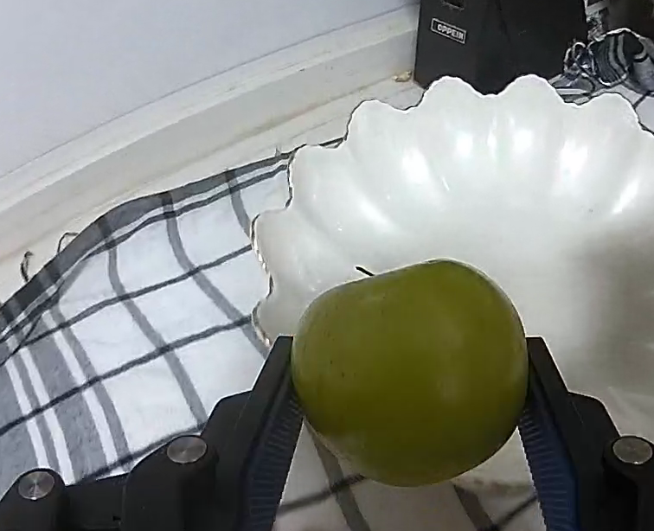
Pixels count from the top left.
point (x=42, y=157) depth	39.7 cm
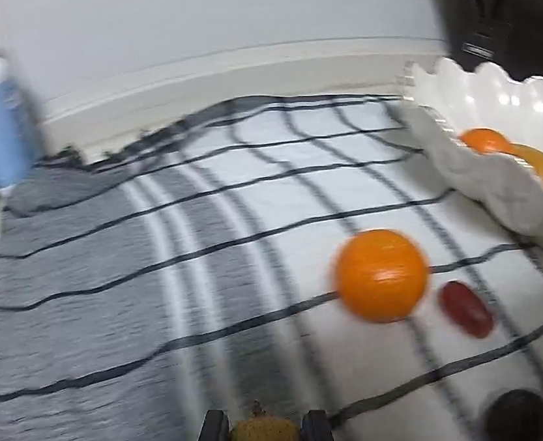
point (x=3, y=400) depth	15.1 cm
